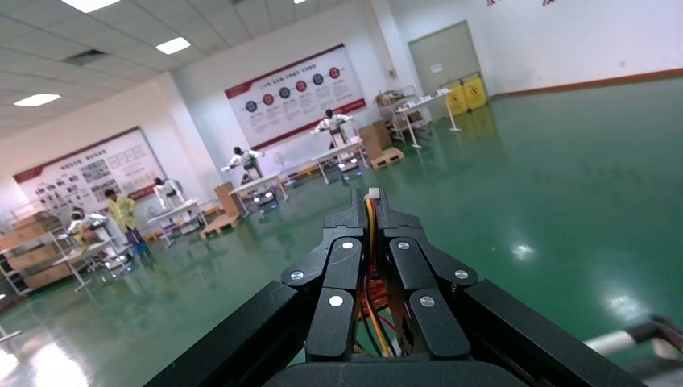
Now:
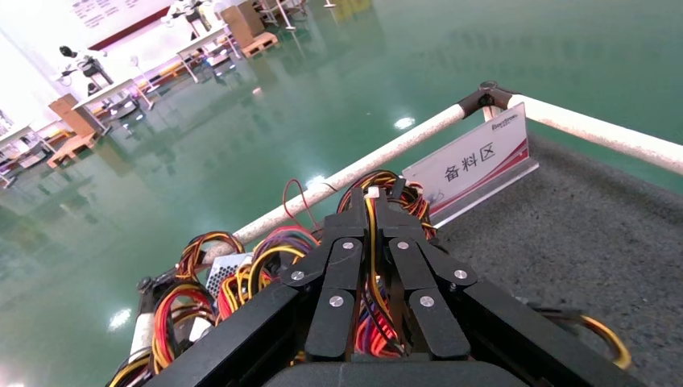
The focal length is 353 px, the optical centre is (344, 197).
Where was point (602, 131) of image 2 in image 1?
out of view
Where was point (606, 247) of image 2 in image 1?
out of view
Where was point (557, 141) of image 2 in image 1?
out of view
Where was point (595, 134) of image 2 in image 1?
out of view
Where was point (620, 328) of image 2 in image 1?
out of view
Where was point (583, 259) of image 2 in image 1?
out of view
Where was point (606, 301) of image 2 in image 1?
out of view
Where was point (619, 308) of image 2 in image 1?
out of view
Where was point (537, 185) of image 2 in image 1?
out of view
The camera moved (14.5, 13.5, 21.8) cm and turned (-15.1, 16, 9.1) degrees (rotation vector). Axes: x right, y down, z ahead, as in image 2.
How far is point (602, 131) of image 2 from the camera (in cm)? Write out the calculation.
Match in image 1: out of view, so can't triangulate
Estimated depth ≈ 42.2 cm
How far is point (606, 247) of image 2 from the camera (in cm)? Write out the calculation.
Match in image 1: out of view, so can't triangulate
Estimated depth ≈ 39.3 cm
